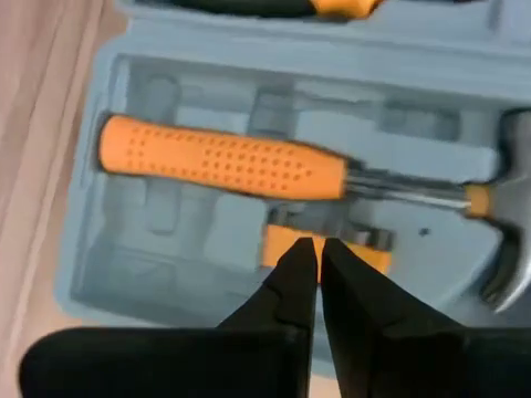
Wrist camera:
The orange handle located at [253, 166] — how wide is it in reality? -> 22 mm
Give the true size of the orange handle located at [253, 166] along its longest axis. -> 102 mm
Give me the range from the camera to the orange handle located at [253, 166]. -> 143 mm
